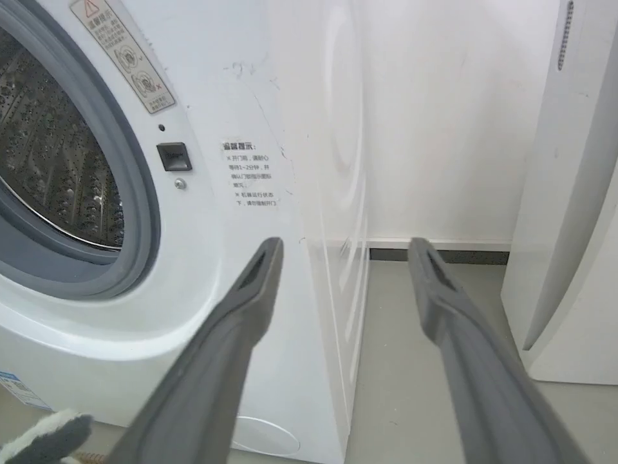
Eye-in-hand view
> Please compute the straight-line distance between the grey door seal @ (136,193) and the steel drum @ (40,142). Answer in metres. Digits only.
0.451
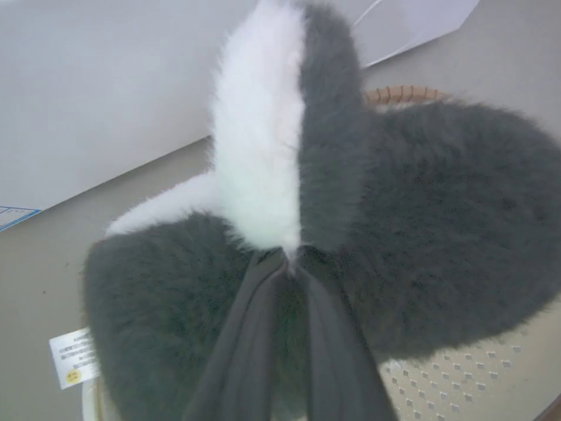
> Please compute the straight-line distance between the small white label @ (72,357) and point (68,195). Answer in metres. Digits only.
0.193
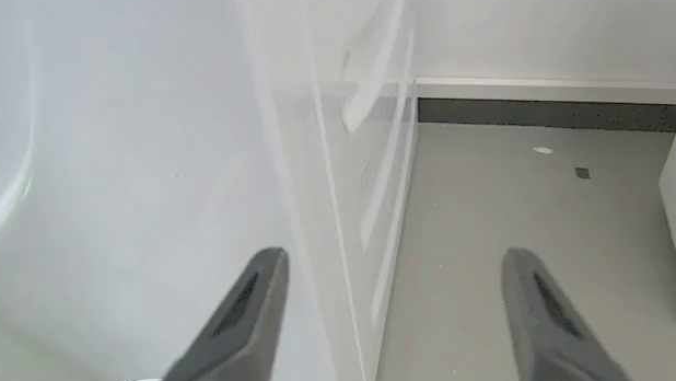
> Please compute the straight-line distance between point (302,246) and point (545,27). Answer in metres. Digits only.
0.556
